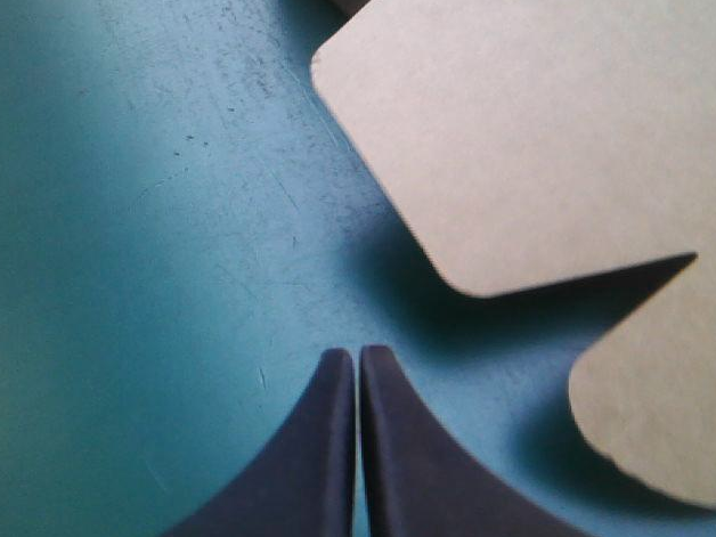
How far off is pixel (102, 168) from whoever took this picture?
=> 12.0 inches
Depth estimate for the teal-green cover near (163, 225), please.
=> 11.3 inches
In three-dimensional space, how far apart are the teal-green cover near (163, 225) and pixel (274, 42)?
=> 5.8 inches
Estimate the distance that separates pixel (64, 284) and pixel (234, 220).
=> 3.3 inches
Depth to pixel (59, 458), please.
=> 9.1 inches
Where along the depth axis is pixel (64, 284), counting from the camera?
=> 10.6 inches
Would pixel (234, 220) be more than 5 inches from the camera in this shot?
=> yes
